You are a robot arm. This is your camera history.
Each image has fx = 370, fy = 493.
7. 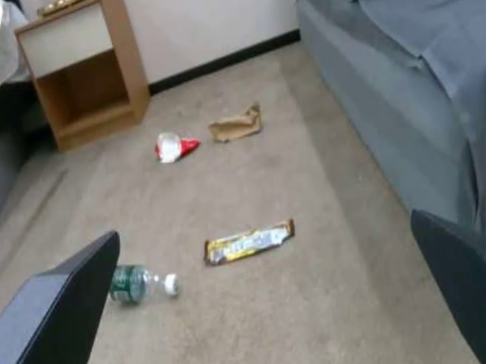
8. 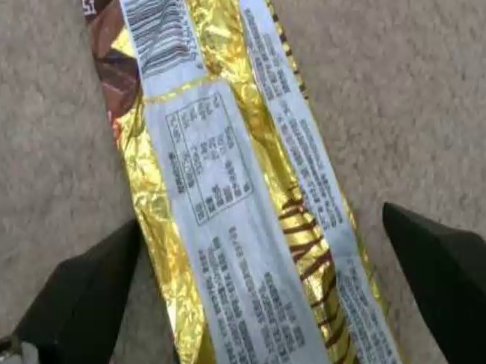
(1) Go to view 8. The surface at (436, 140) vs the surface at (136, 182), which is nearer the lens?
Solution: The surface at (136, 182)
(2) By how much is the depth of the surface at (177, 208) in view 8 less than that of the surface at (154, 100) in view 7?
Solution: 1.75 m
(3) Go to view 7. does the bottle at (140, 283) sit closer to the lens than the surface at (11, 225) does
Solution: Yep
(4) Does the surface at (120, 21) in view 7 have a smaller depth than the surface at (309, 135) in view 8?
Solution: Nope
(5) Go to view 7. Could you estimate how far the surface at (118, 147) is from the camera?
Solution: About 1.53 m
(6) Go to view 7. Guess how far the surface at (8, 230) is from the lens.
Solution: About 1.24 m
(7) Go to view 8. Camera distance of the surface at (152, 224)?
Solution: About 0.12 m
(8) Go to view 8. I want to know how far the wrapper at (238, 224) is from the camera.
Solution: About 0.13 m
